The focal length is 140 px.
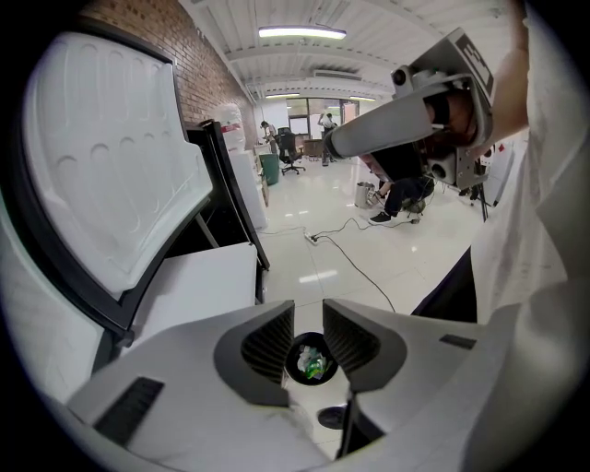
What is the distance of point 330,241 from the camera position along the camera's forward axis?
4.285 ft

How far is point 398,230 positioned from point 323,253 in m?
0.91

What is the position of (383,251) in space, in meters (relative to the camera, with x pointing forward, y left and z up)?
(1.150, -0.716, -0.183)

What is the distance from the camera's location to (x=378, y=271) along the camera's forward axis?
98.8 centimetres

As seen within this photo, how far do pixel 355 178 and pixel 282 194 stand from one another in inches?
62.68

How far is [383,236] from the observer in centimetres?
130.2

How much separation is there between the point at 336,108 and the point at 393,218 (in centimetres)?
386.3

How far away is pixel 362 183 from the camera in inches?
68.15

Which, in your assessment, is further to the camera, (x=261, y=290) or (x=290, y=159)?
(x=290, y=159)

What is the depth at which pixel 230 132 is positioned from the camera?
0.97 meters

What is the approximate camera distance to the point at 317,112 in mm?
3301

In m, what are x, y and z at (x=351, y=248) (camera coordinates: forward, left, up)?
(1.212, -0.425, -0.158)

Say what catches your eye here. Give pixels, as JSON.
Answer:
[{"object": "round black bin", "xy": [311, 362]}]

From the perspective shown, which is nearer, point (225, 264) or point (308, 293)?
point (225, 264)

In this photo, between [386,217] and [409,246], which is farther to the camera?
[386,217]

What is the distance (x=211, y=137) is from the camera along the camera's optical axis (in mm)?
505

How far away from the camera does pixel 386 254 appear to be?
1113 mm

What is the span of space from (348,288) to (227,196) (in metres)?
0.95
